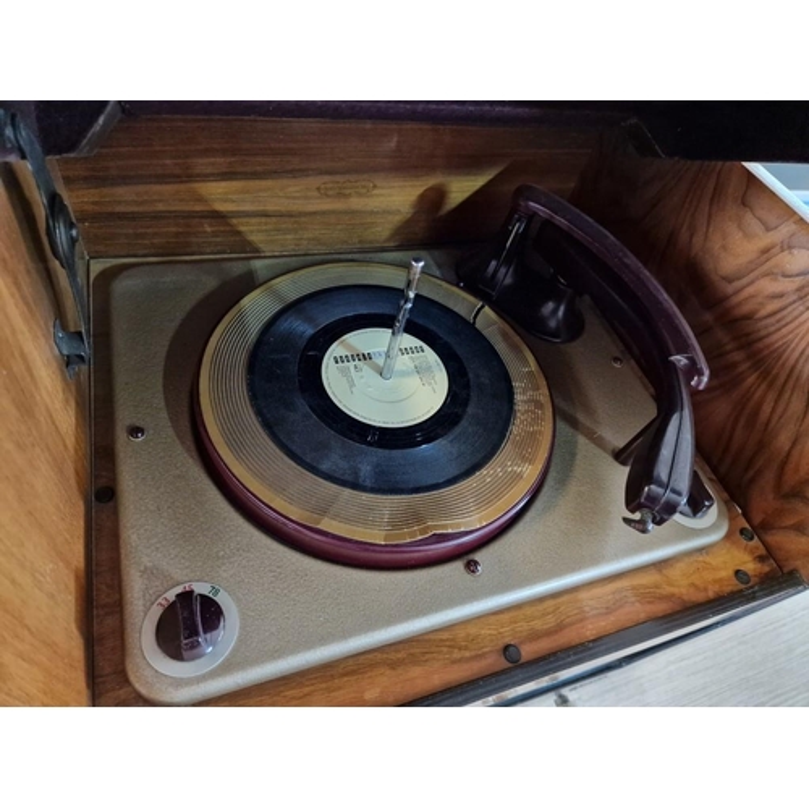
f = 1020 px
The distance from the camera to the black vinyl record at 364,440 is 64.1 cm.
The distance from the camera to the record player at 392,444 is 64.4 cm.
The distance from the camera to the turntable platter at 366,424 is 65.1 cm.
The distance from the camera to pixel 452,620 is 60.9 cm.
